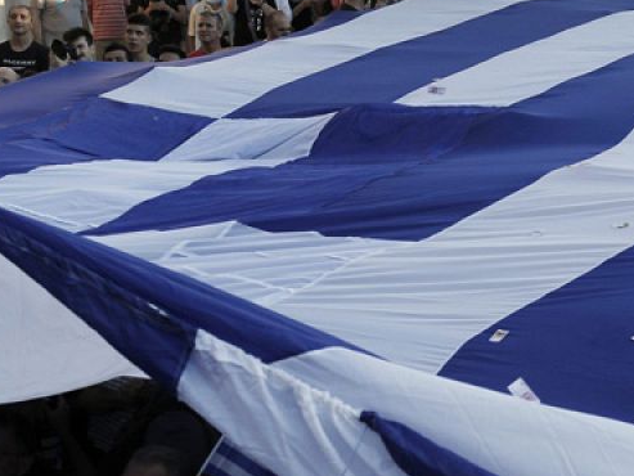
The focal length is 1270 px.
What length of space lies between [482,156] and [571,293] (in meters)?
1.13

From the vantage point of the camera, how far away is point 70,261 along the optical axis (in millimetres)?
2368

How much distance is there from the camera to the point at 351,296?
9.32ft

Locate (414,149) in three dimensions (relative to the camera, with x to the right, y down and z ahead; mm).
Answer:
(309, -275, 4007)

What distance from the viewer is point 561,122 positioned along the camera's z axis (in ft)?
13.3

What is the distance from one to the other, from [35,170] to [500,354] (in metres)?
1.71

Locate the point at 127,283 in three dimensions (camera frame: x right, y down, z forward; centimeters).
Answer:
(-32, 8, 231)

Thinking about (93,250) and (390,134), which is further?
(390,134)

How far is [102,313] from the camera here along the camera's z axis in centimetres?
235

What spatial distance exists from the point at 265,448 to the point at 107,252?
0.48 m

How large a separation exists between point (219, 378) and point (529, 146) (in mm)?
1997

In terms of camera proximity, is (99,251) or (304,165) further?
(304,165)

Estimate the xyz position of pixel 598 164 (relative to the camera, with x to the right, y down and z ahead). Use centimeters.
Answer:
(81, -22, 362)

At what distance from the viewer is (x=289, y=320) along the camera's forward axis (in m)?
2.45

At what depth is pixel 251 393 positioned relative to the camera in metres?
2.18

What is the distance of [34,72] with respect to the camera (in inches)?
262

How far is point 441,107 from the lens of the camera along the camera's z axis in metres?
4.25

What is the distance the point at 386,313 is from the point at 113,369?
0.57 metres

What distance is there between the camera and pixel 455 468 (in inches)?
77.4

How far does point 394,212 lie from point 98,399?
934mm
